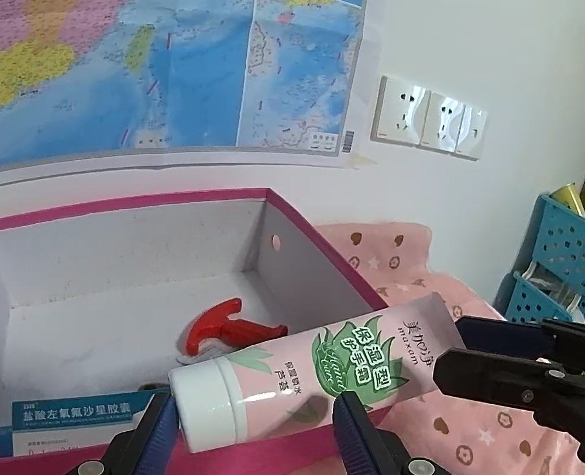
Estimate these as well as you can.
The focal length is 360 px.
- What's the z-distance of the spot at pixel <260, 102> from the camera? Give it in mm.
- 357 millimetres
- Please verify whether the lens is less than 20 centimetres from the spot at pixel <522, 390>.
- yes
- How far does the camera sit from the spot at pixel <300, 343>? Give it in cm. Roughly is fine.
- 13 centimetres
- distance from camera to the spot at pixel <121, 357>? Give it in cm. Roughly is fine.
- 27 centimetres
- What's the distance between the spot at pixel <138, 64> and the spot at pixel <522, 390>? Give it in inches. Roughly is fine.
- 14 inches
